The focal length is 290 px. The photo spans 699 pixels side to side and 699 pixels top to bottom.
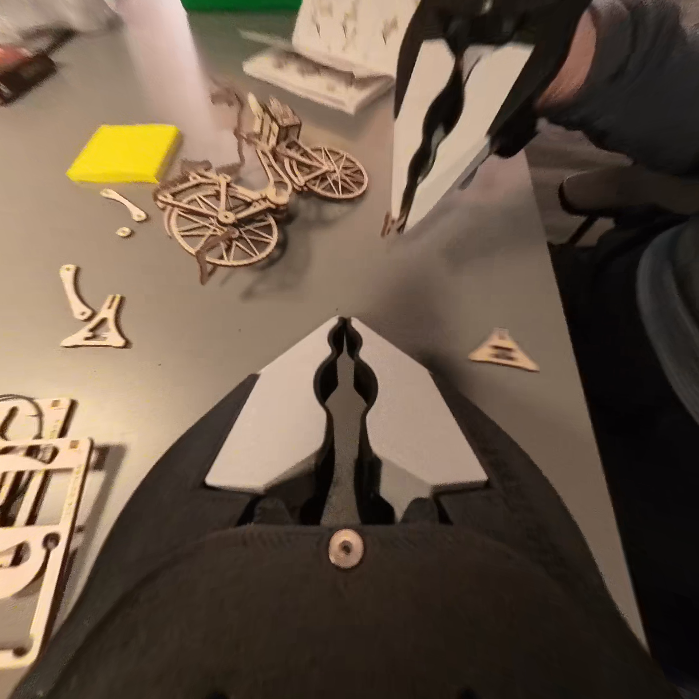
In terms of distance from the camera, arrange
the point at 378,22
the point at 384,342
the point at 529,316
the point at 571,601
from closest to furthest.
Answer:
the point at 571,601, the point at 384,342, the point at 529,316, the point at 378,22

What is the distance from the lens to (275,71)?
1.130 ft

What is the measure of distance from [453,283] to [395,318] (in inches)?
2.14

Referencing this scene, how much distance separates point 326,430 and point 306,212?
0.728 feet

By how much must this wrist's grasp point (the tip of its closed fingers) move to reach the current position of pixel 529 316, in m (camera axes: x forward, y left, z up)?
(0.050, -0.124, 0.007)

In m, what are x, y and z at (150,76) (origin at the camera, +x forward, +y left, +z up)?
(0.355, 0.241, 0.331)

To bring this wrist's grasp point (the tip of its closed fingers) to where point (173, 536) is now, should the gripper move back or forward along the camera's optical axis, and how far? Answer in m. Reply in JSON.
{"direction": "back", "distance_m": 0.097}

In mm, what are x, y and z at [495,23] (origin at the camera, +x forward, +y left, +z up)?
(154, -77, 171)

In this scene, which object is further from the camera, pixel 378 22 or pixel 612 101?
pixel 378 22

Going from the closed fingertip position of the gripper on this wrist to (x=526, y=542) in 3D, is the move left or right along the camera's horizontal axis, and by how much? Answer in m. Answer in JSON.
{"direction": "right", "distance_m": 0.033}

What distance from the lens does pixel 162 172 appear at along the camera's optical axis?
0.27 metres

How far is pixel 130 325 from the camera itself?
198 mm

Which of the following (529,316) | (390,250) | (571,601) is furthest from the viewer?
(390,250)

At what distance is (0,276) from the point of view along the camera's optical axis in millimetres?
217

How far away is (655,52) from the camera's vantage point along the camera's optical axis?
19.3cm

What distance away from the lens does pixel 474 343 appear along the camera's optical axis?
0.632 feet

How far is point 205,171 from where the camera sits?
0.699 feet

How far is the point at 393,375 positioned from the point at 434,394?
0.01 metres

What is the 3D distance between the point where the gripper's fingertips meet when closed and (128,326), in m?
0.16

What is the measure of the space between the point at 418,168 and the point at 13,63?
488mm

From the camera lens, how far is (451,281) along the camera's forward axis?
0.22m

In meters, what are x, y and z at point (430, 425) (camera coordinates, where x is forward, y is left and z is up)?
(0.079, -0.022, -0.020)

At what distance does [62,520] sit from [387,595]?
176 mm

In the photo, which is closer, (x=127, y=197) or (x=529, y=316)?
(x=529, y=316)

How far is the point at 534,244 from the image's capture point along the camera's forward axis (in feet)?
0.76

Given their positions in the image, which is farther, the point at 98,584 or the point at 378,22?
the point at 378,22

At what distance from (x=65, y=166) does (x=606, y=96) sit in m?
0.45
